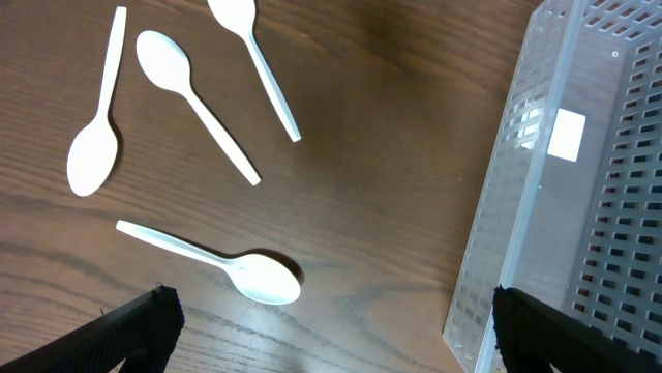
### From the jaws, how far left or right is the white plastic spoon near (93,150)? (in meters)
left 0.203 meters

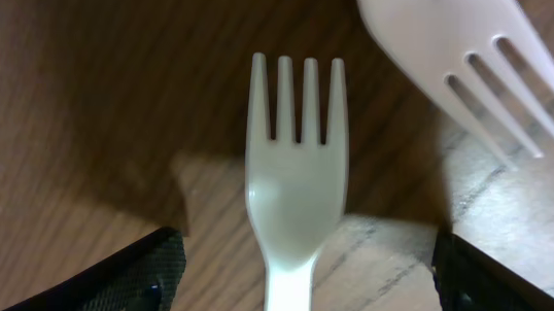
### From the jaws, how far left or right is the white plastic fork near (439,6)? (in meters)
right 0.028 meters

